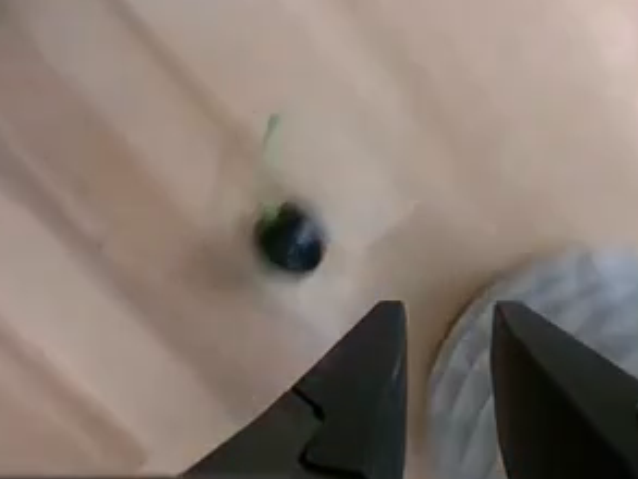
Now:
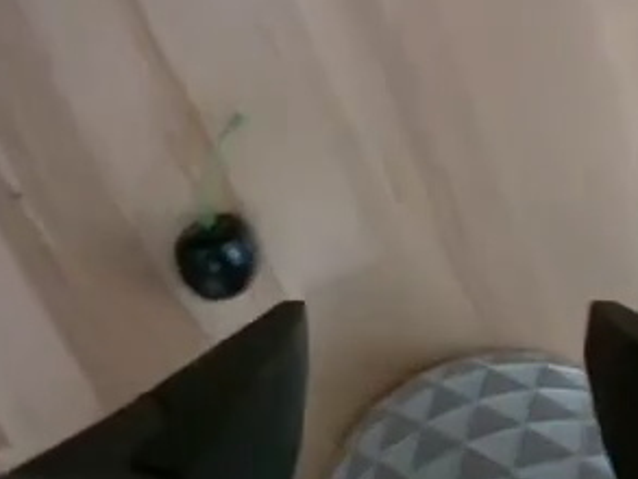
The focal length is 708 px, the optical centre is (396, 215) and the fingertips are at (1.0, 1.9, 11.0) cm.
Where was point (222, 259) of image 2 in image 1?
[295, 243]
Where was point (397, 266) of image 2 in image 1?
[433, 209]
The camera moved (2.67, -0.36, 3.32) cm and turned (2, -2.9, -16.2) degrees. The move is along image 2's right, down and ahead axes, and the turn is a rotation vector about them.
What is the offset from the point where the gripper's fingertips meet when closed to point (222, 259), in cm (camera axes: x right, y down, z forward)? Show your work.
In image 1: (295, 243)
Lens distortion: small
With the camera's turn undone = (295, 243) rotated by (-2, 2.9, 16.2) degrees = (324, 243)
Parallax in x = 324 - 222 = 102 px
Pixels from centre = 324 - 396 = -72 px
Depth = (focal length · move right - pixels from centre · move ahead) / parallax = (708 · 2.67 - (-72) · 3.32) / 102 = (1890.36 - (-239.04)) / 102 = 2129.4 / 102 = 20.9 cm
Right of the camera = (x - centre x) · depth / focal length = (222 - 396) · 20.9 / 708 = -5.1 cm
Down from the camera = (y - centre y) · depth / focal length = (259 - 215) · 20.9 / 708 = 1.3 cm
From the fingertips = (right, down, depth) - fingertips = (-5.1, 1.3, 20.9) - (1.0, 1.9, 11.0) = (-6.1, -0.6, 9.9) cm
Between the fingers? no
